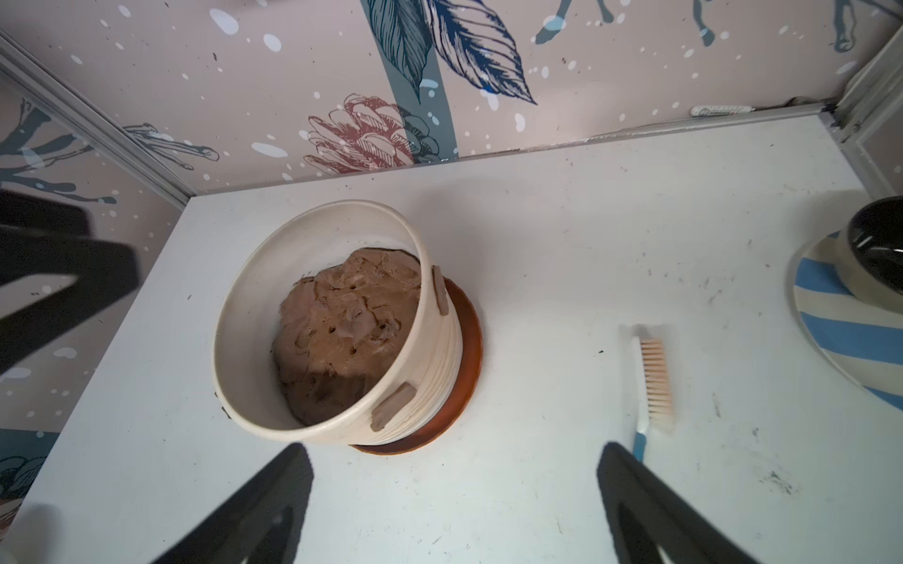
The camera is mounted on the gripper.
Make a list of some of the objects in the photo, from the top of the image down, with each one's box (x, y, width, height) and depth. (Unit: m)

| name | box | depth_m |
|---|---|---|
| white plant pot | [214, 200, 248, 245] | 0.283 |
| brown saucer | [352, 278, 131, 177] | 0.352 |
| white brush | [632, 337, 41, 125] | 0.306 |

